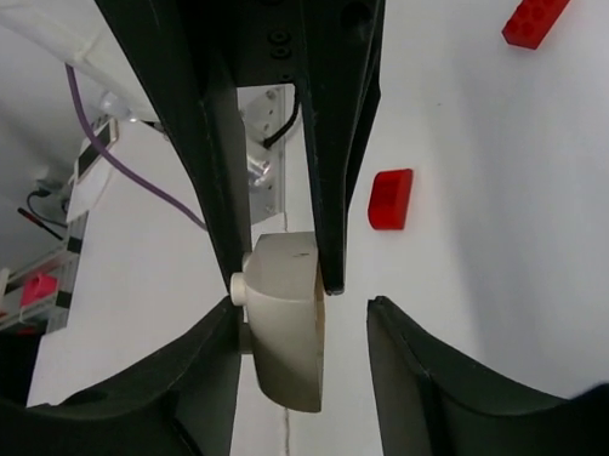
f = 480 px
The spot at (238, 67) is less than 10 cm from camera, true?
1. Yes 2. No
2
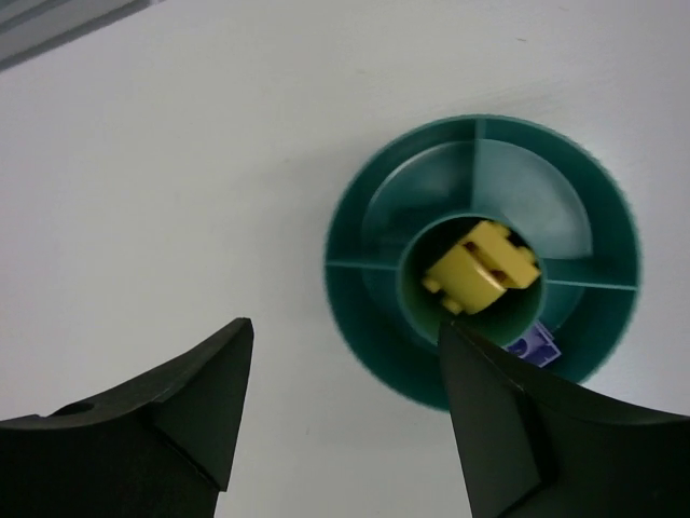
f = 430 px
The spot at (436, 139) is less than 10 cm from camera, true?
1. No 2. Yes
1
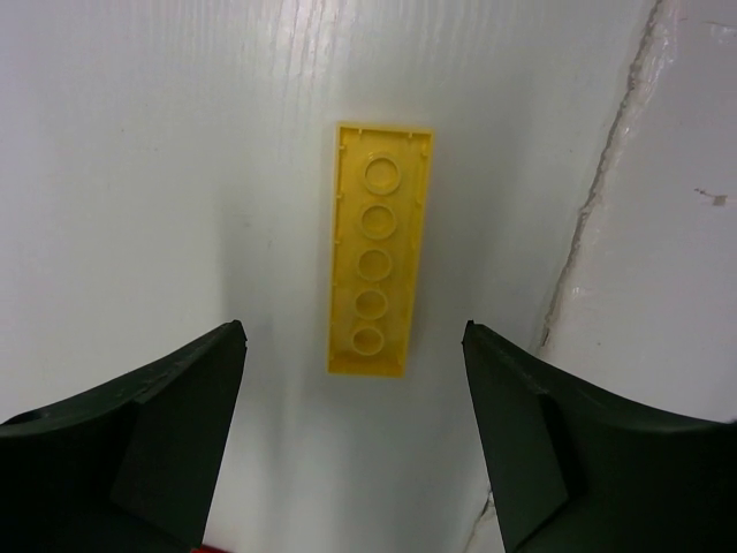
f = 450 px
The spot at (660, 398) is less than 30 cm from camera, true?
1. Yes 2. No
1
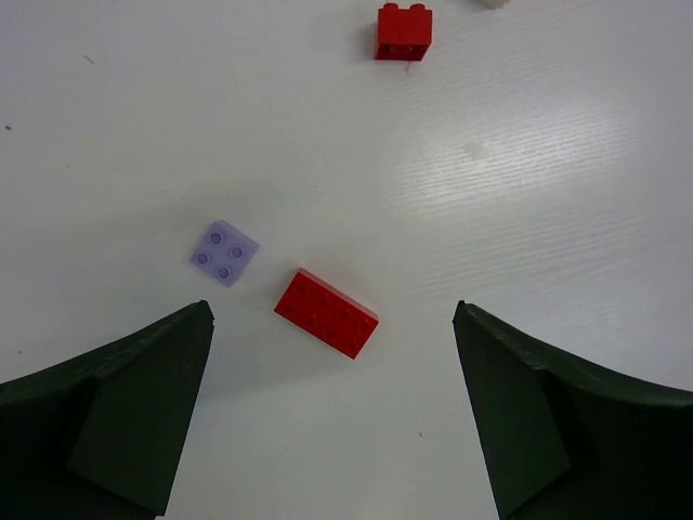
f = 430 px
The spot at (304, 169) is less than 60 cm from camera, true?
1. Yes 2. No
1
